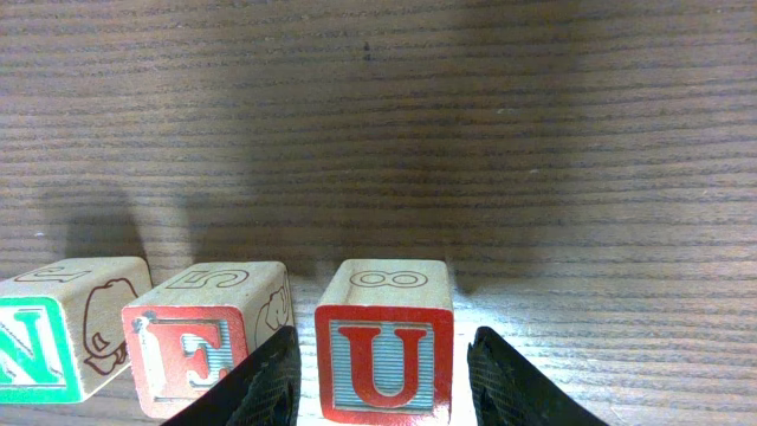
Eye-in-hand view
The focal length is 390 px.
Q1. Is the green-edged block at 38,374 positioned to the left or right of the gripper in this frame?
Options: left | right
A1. left

